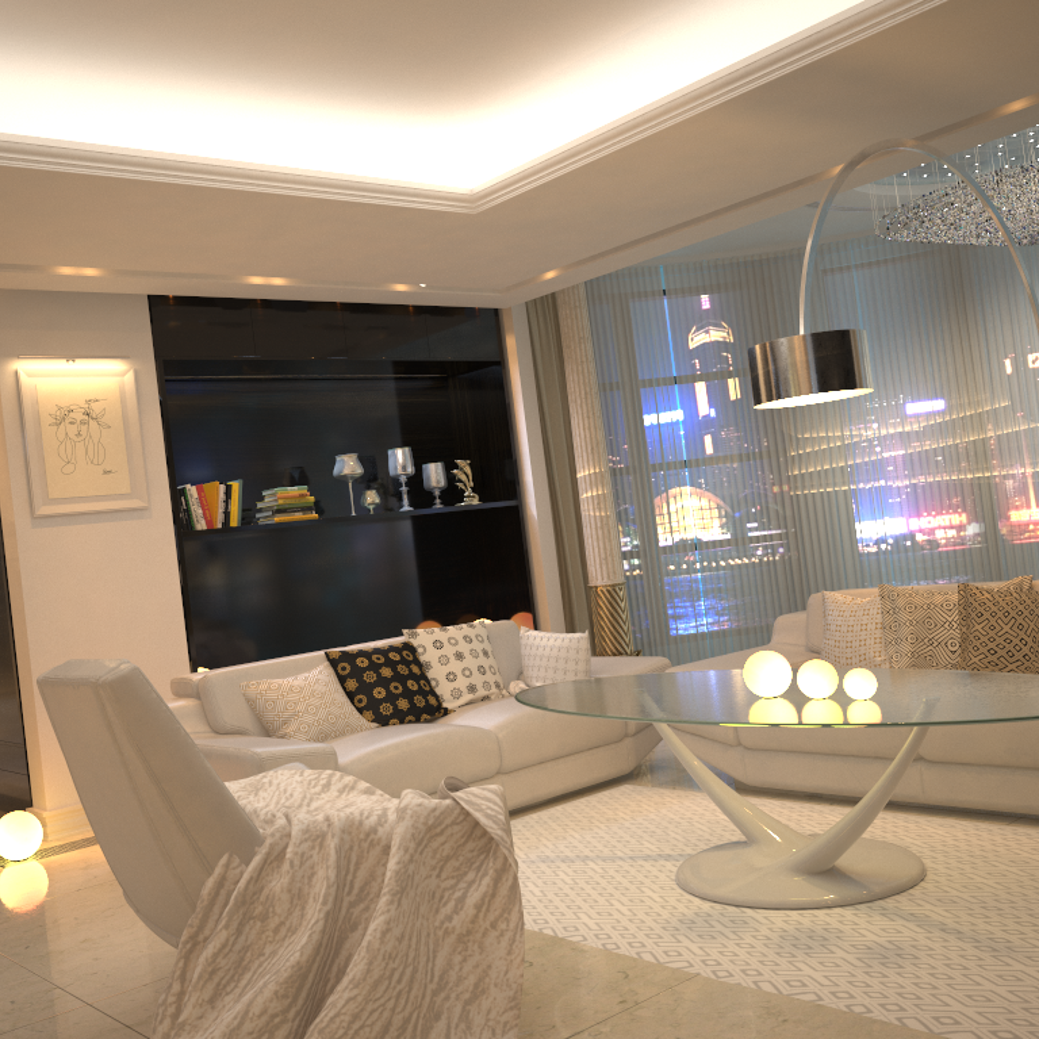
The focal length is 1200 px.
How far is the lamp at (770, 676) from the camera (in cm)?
370.8
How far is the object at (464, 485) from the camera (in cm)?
766.7
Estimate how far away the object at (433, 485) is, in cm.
783.7
